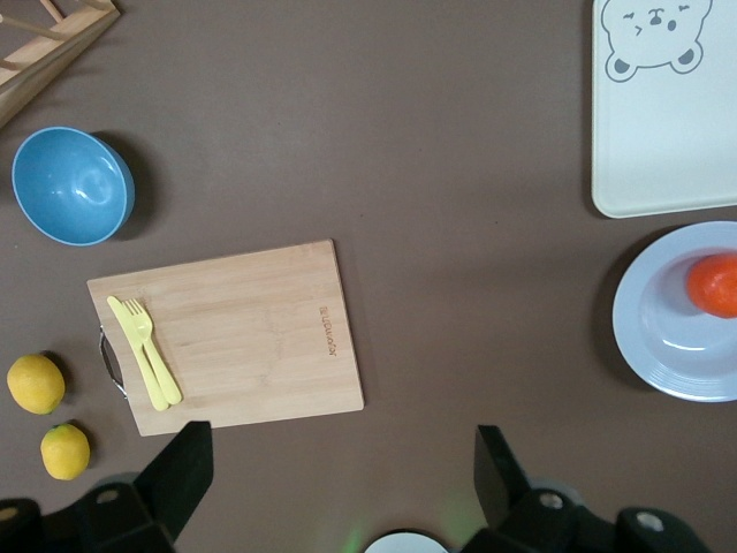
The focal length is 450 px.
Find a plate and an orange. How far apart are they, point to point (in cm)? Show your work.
Plate: at (659, 334), depth ≈ 56.6 cm
Orange: at (715, 286), depth ≈ 52.8 cm
Gap across the image ≈ 7.5 cm
Depth gap = 56.6 - 52.8 = 3.8 cm
Distance = sqrt(gap across the image^2 + depth gap^2) = sqrt(7.5^2 + 3.8^2) = 8.4 cm
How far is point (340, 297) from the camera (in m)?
0.57
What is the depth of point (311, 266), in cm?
56.1
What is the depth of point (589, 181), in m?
0.54
